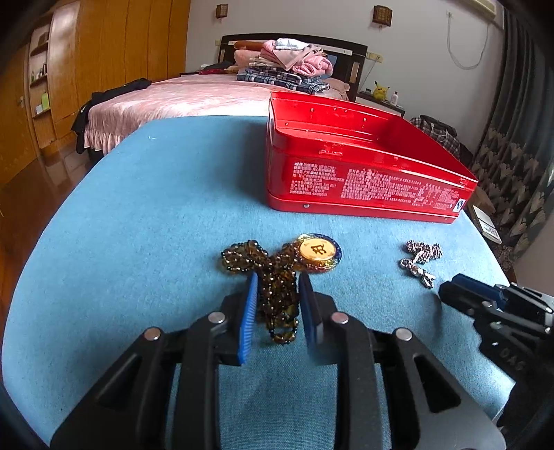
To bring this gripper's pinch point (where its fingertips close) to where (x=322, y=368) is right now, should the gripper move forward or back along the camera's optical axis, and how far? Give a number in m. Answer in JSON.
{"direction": "back", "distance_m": 0.035}

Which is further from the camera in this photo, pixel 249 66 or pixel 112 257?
pixel 249 66

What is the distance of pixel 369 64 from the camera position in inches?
63.51

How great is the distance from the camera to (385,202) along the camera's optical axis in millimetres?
181

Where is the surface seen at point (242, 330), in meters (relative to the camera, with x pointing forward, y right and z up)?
(0.072, -0.013, -0.039)

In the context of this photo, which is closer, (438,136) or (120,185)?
(120,185)

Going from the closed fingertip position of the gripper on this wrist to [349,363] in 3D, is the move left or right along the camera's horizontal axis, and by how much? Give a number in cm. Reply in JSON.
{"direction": "right", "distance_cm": 2.2}

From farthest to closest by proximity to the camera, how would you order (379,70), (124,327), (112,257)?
(379,70) > (112,257) > (124,327)

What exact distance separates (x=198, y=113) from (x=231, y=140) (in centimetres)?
39.7

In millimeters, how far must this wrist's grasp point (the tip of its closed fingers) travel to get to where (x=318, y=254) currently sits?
36

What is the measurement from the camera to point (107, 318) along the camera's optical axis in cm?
9.4

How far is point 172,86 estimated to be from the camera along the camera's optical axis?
1.083m

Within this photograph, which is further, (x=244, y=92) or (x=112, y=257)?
(x=244, y=92)

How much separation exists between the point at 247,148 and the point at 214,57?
3.295 m

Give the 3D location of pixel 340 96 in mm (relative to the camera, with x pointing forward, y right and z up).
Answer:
(1642, 579, 1212)

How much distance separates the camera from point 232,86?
3.343ft

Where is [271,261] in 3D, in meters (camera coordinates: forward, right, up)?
(0.135, -0.004, -0.022)

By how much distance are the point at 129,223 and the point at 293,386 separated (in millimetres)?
175

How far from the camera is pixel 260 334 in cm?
10.8

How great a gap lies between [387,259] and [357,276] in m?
0.037

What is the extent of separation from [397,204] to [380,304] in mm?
103

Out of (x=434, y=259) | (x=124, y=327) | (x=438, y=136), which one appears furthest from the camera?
(x=438, y=136)

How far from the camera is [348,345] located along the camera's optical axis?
2.40 inches

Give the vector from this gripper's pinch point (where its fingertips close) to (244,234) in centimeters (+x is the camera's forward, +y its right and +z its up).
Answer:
(3.0, -2.5, 2.9)

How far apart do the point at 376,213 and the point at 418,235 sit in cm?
5.3

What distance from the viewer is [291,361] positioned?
0.323 feet

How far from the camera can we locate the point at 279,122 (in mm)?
336
